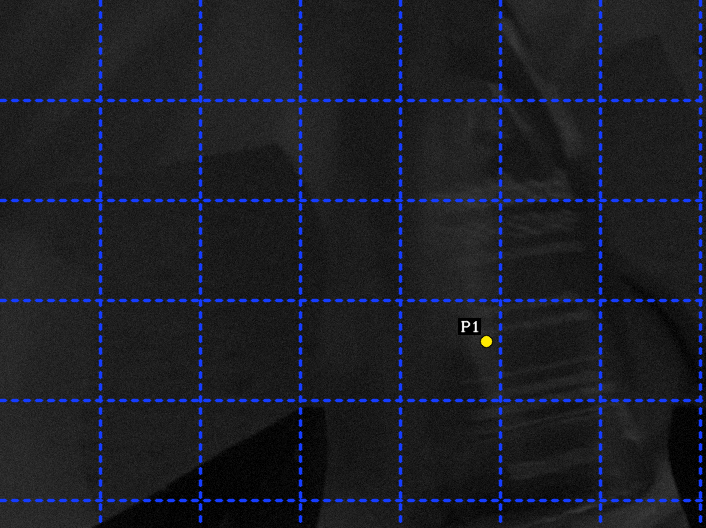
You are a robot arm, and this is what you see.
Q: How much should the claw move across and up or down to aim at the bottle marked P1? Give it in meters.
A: Approximately 0.002 m to the left and 0.004 m up.
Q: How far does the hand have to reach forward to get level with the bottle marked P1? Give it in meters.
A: Around 0.029 m forward.
